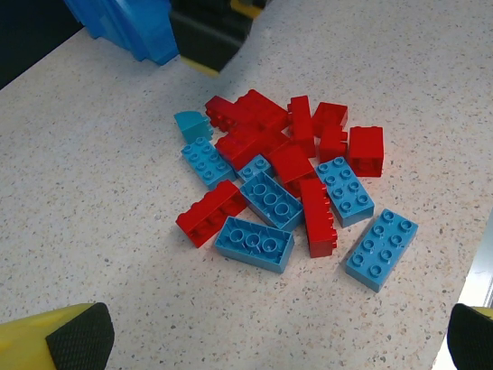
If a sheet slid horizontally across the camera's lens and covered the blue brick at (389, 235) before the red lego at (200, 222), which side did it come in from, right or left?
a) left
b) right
b)
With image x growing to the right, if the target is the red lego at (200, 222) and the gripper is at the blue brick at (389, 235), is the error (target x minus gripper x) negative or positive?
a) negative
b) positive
a)
